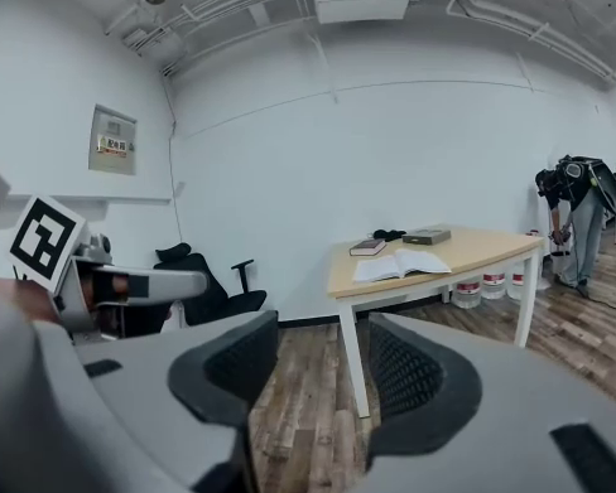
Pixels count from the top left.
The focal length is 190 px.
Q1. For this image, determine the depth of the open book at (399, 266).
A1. 68.0 cm

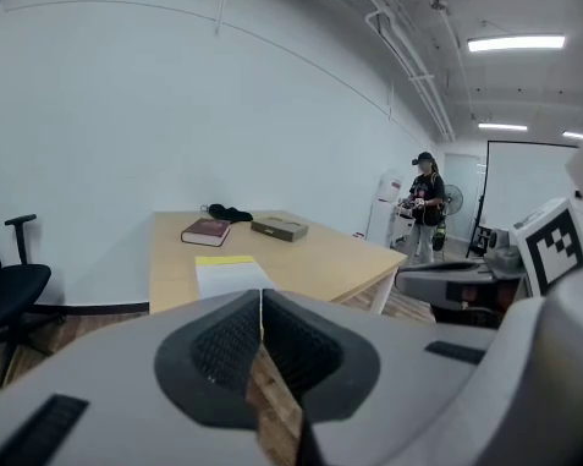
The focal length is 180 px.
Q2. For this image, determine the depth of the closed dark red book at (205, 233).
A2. 64.7 cm

